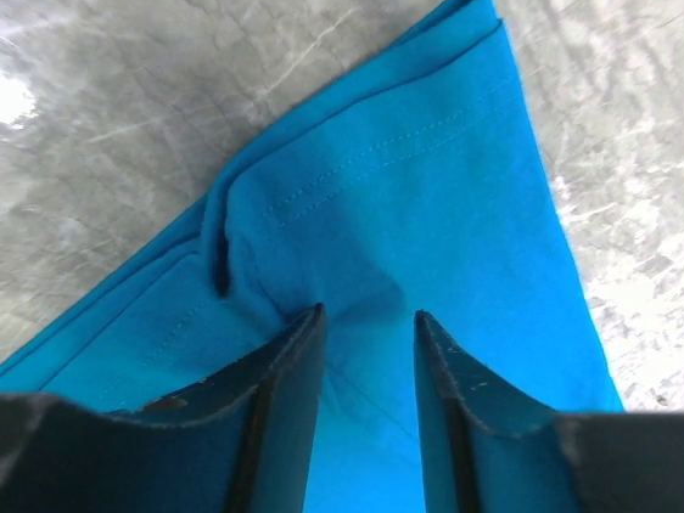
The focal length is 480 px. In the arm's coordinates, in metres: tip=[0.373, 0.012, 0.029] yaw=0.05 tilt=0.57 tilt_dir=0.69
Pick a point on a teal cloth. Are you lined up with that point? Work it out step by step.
Teal cloth: pixel (393, 198)
Where the gripper would land: (348, 292)
Gap right in the picture ≈ 0.016 m
Gap up in the picture ≈ 0.032 m
Picture right, in the arm's axes = (cos(yaw), sin(yaw)) = (cos(0.05), sin(0.05)) = (0.999, 0.050)
Picture up, in the arm's axes = (-sin(yaw), cos(yaw)) = (-0.050, 0.999)
Move = gap right * picture right + gap up * picture up = 0.016 * (0.999, 0.050) + 0.032 * (-0.050, 0.999) = (0.014, 0.033) m
Goal = tip + move = (0.373, 0.012) + (0.014, 0.033) = (0.387, 0.045) m
Distance to move = sqrt(0.014^2 + 0.033^2) = 0.036 m
Lined up (within 0.02 m)? 0.036 >= 0.02, so no
